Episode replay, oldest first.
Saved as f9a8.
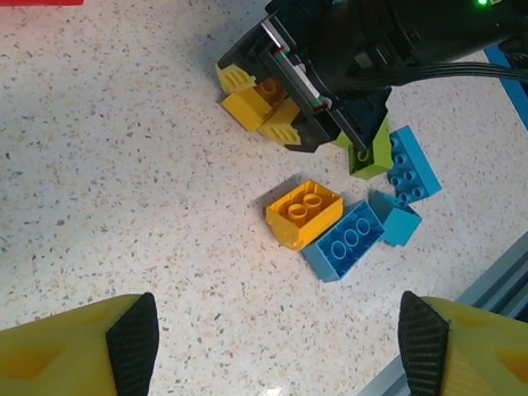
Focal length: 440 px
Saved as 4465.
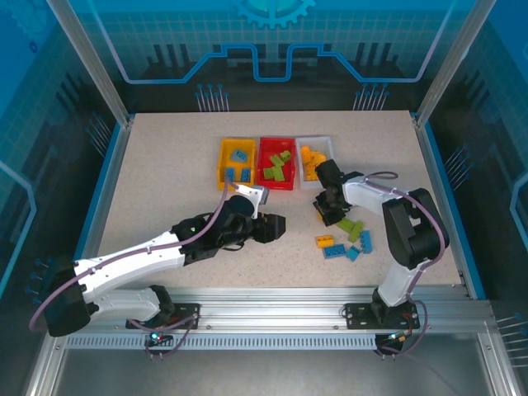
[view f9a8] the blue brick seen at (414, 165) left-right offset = Right by 0.115 m
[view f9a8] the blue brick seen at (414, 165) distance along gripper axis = 0.268 m
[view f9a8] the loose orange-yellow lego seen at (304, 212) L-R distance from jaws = Right by 0.017 m
